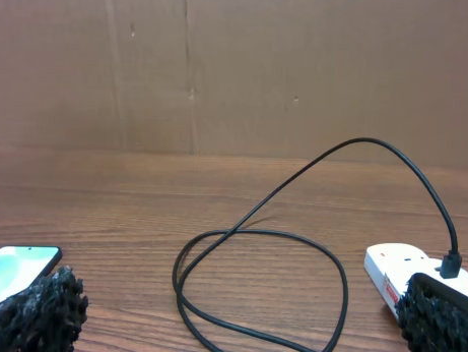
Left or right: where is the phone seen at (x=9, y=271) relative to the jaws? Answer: left
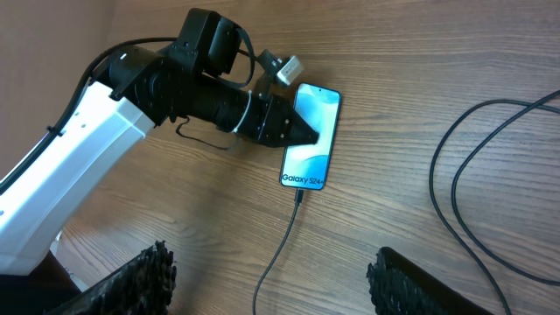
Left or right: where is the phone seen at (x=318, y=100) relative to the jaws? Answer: right
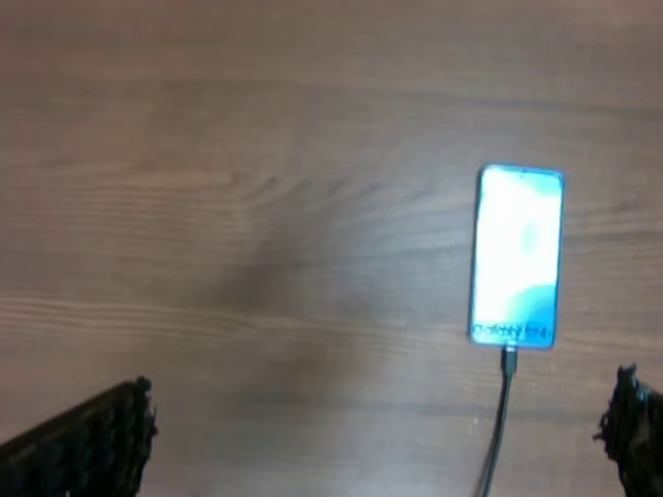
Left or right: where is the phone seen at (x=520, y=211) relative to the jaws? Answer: right
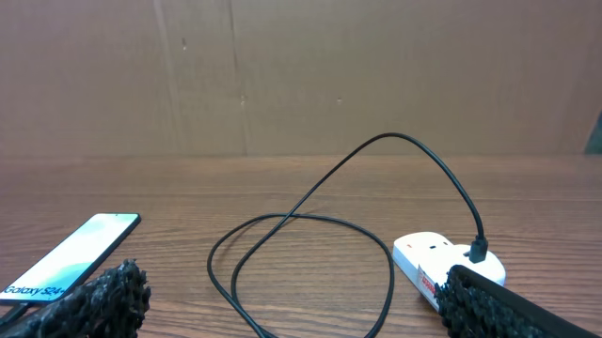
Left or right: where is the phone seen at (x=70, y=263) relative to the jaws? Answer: left
